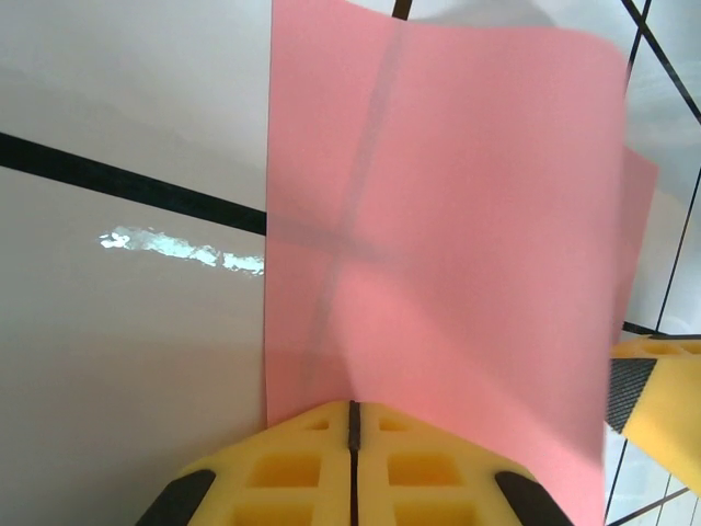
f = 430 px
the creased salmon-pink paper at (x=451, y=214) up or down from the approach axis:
up
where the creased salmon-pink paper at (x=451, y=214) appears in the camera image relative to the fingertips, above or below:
above
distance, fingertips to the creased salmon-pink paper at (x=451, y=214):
2.1 inches
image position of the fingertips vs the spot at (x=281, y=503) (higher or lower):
higher
